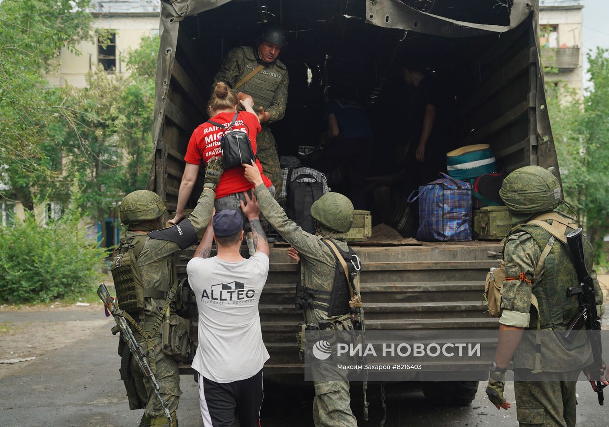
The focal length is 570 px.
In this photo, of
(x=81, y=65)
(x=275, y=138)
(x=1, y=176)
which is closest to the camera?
(x=275, y=138)

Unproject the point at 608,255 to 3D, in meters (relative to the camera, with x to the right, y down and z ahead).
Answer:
(13.24, 1.81, 24.88)

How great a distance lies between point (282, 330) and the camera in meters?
3.67

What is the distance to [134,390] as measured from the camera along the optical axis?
372 centimetres

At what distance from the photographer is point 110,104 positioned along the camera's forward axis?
18891 mm

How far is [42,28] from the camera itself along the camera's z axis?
8.50 m

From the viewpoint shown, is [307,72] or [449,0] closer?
[449,0]

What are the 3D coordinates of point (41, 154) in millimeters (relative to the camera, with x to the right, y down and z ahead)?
(-3438, -769, 7449)

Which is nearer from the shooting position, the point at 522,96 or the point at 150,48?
the point at 522,96

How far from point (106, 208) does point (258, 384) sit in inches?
708

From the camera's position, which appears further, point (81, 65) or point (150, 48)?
point (81, 65)

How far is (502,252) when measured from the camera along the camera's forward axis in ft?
10.3

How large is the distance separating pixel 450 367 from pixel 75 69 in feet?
82.0

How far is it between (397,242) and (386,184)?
9.09 ft

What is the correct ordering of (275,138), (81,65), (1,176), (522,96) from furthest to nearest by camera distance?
1. (81,65)
2. (1,176)
3. (275,138)
4. (522,96)

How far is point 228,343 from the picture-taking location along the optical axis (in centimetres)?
299

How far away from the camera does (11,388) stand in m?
5.96

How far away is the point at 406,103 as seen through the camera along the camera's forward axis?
6.72m

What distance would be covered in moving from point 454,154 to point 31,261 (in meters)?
10.3

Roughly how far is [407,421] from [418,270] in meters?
1.88

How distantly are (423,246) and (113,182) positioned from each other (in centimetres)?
1725

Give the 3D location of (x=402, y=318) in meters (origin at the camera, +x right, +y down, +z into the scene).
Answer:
(0.63, 0.67, 3.64)

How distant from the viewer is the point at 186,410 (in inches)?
204
